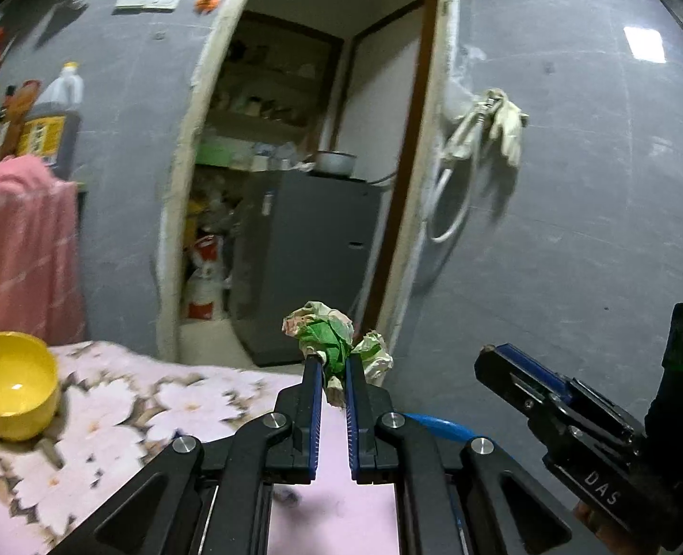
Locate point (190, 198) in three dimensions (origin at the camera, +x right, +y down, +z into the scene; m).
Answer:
(-0.792, -0.426, 1.363)

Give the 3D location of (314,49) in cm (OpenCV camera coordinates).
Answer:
(-17.4, -166.0, 164.7)

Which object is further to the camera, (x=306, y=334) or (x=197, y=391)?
(x=197, y=391)

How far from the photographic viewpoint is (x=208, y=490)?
5.6cm

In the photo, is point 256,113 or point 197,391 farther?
point 256,113

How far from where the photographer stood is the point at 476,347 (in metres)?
0.811

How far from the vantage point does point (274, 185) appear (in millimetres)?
1067

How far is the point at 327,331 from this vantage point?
0.388 feet

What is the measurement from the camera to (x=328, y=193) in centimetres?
113.1

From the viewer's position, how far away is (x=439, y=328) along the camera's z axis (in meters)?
0.947

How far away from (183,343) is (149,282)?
78.9 centimetres

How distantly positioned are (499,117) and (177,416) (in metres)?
0.963

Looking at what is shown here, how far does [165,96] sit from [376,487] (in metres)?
0.781

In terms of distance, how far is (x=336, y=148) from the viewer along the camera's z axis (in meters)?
1.764

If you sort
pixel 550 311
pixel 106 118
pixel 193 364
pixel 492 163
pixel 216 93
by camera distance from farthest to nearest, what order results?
pixel 216 93 > pixel 193 364 > pixel 492 163 > pixel 550 311 > pixel 106 118

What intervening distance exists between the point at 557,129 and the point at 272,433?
3.044 ft

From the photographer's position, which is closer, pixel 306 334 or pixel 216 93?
pixel 306 334

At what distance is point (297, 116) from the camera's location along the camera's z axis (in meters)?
1.789

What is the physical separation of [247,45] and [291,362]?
202.8 cm

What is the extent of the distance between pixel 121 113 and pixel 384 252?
90.2 cm

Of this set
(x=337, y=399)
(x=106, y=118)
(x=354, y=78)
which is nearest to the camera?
(x=337, y=399)

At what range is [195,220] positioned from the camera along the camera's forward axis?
1.399m

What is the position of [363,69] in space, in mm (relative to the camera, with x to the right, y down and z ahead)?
(153, -1316, 1511)
